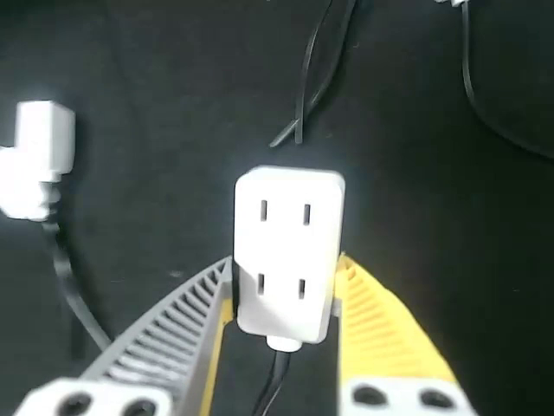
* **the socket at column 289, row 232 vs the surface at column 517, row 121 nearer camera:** the socket at column 289, row 232
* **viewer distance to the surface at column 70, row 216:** 296 millimetres
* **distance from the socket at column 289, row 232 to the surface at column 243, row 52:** 200 millimetres
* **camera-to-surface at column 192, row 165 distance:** 284 millimetres
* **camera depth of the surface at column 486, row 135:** 254 millimetres
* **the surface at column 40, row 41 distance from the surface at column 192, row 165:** 164 millimetres
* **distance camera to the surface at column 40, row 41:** 313 millimetres
